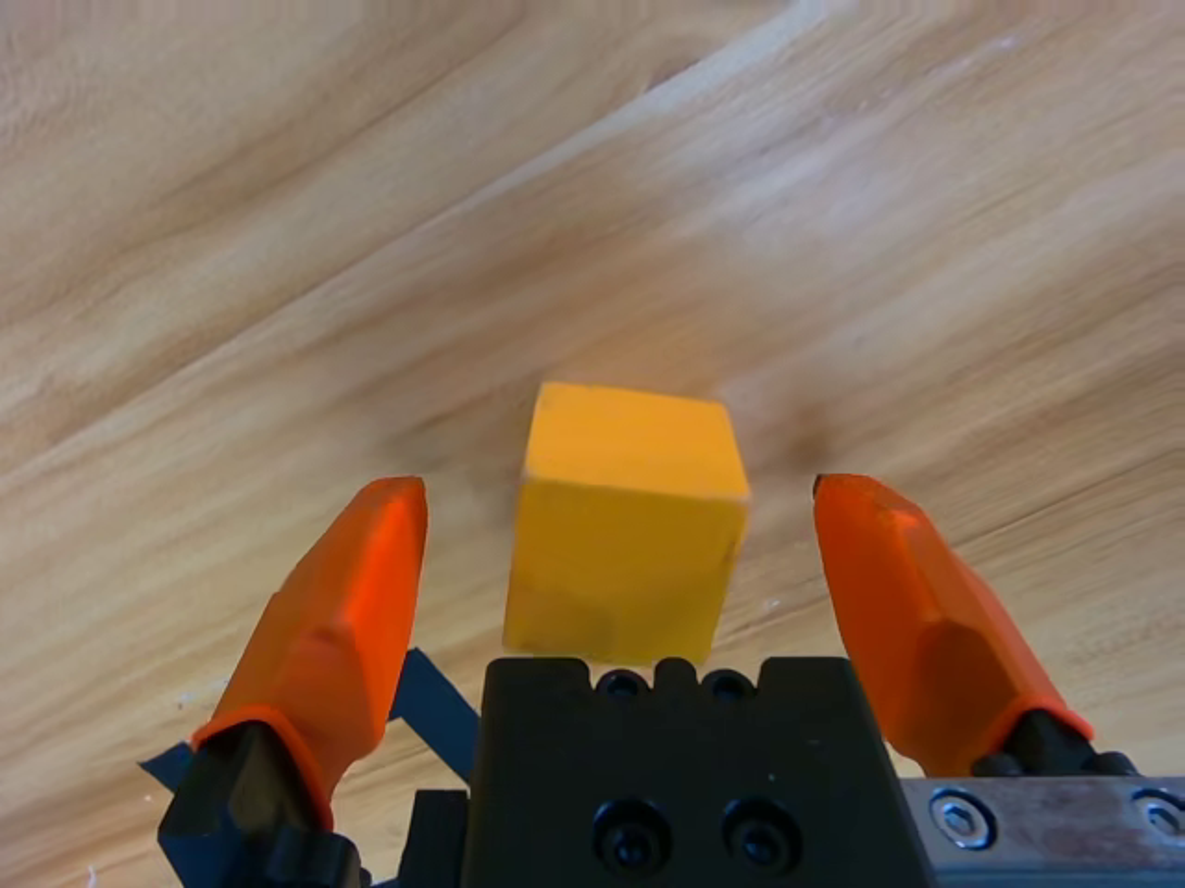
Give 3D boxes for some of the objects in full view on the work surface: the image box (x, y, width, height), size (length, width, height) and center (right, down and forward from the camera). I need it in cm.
1. yellow block: [504, 383, 244, 281], [3.6, 3.4, 4.5], [0.5, 1.2, 13.9] cm

